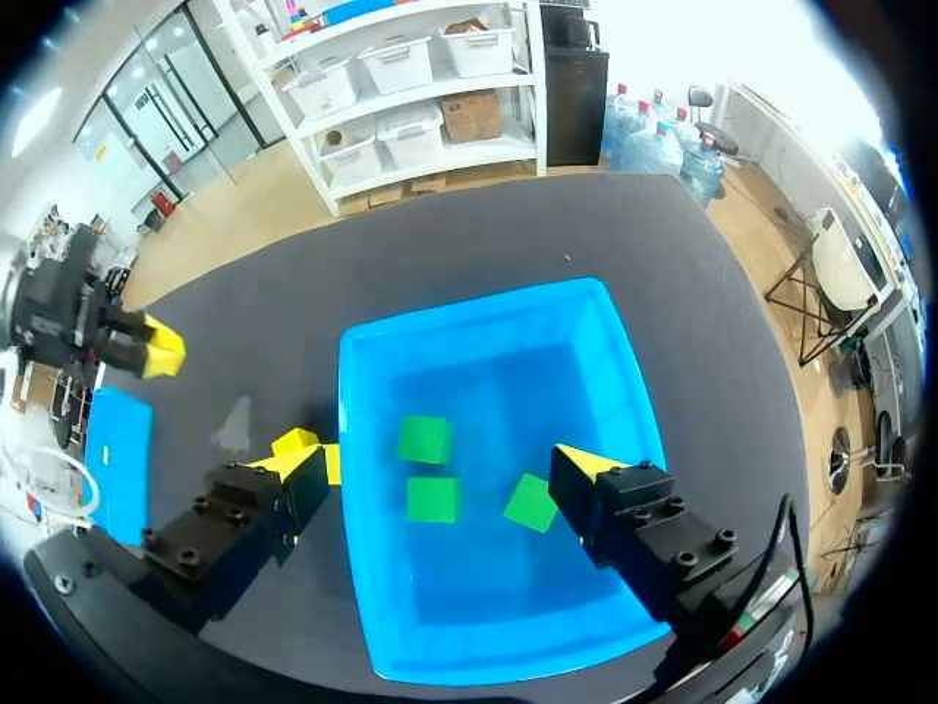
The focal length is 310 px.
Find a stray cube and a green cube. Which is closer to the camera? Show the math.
Stray cube: at (425, 440), depth ≈ 18.9 cm
Green cube: at (532, 506), depth ≈ 15.8 cm
Depths: 15.8 < 18.9
Closer: green cube
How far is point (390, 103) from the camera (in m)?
0.969
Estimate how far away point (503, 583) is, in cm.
16.4
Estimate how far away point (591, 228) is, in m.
0.279
